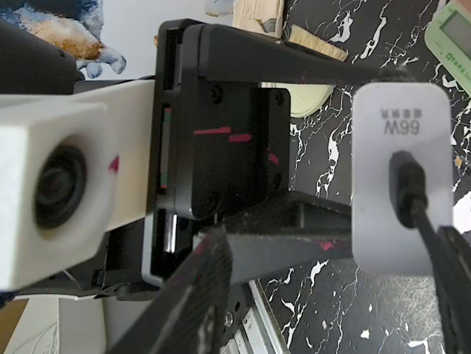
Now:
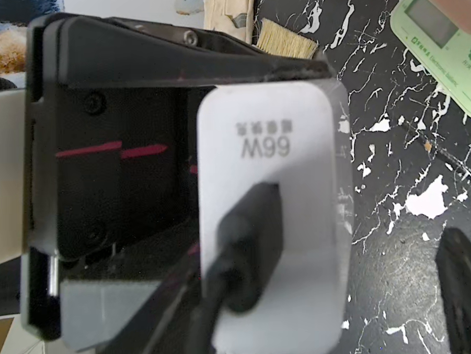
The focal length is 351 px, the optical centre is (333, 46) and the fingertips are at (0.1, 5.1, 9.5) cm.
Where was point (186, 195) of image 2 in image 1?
[265, 177]
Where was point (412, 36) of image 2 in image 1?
[446, 52]
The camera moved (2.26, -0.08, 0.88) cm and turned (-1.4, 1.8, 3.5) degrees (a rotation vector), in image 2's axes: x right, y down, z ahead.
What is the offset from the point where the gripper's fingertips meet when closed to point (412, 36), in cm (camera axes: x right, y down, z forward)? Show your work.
Match in image 1: (446, 52)
Lens distortion: small
Corrected for the turn = (446, 52) rotated by (1.4, -1.8, -3.5) degrees = (434, 37)
Parallax in x = 434 − 412 = 22 px
Pixels from centre = 434 − 333 = 101 px
Depth = (focal length × move right − pixels from centre × move ahead) / parallax = (351 × 2.26 − 101 × 0.88) / 22 = (793.26 − 88.88) / 22 = 704.38 / 22 = 32.0 cm
Right of the camera = (x − centre x) × depth / focal length = (412 − 333) × 32.0 / 351 = 7.2 cm
Down from the camera = (y − centre y) × depth / focal length = (36 − 46) × 32.0 / 351 = -0.9 cm
Offset = (right, down, depth) − fingertips = (7.2, -0.9, 32.0) − (0.1, 5.1, 9.5) = (7.1, -6.0, 22.5) cm
Would the fingertips close on that exact spot? no
